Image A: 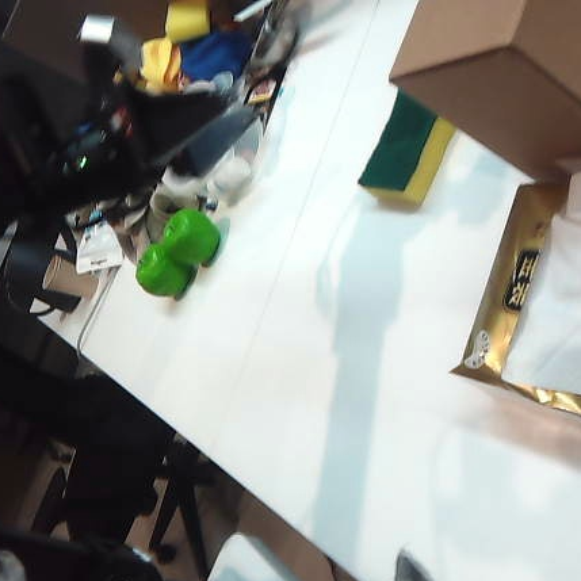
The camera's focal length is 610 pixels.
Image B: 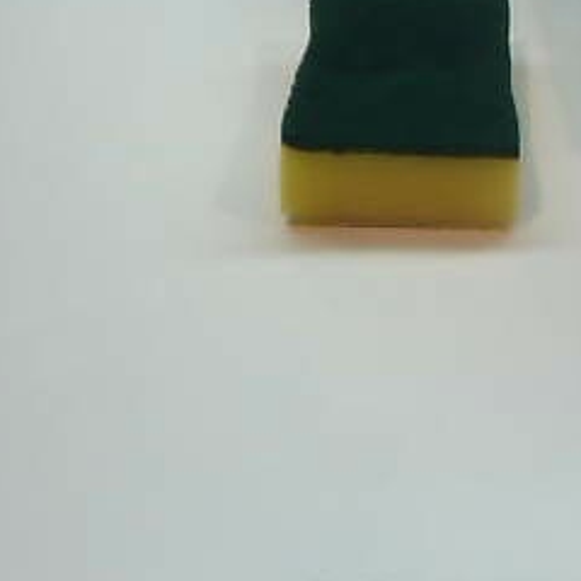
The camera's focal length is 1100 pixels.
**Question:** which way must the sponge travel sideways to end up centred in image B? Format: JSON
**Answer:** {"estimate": "left"}

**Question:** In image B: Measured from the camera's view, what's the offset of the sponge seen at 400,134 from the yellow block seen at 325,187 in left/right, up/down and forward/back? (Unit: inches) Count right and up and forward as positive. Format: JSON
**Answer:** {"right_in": 1, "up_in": 1, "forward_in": 0}

